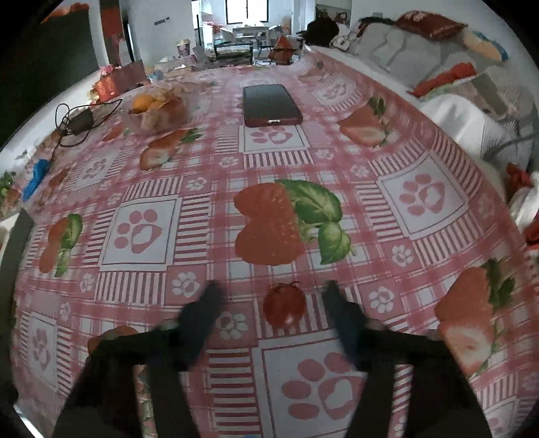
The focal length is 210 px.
Q: In this picture, how far from the camera is the bowl?
a: 10 centimetres b: 4 centimetres c: 21 centimetres d: 2 centimetres
A: c: 21 centimetres
Q: The dark phone or the small red tomato-like fruit: which one is farther away from the camera?
a: the small red tomato-like fruit b: the dark phone
A: b: the dark phone
Q: Wider than 5 centimetres? I mean the small red tomato-like fruit.
a: Yes b: No
A: b: No
